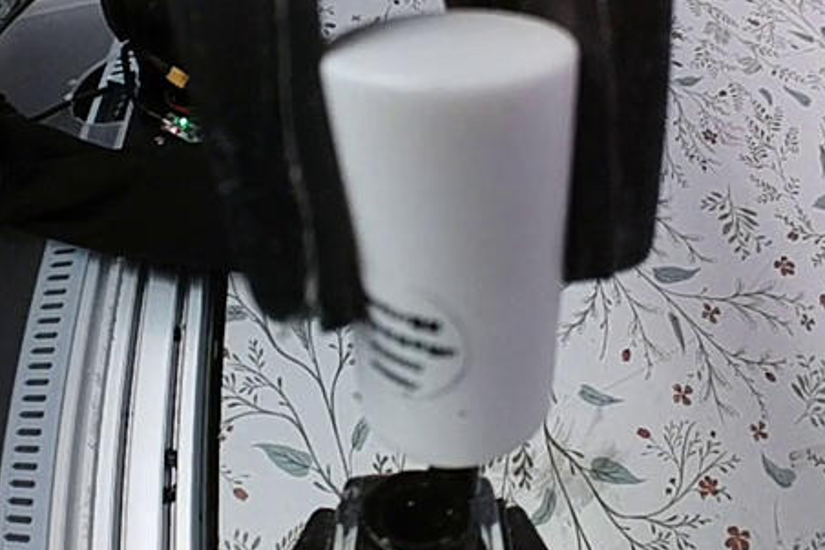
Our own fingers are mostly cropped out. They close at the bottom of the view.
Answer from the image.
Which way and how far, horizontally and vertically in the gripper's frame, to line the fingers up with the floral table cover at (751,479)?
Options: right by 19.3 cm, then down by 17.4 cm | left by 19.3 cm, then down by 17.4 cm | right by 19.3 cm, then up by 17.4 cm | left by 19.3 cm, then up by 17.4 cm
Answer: right by 19.3 cm, then down by 17.4 cm
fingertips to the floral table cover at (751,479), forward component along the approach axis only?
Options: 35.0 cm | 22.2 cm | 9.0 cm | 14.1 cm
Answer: 14.1 cm
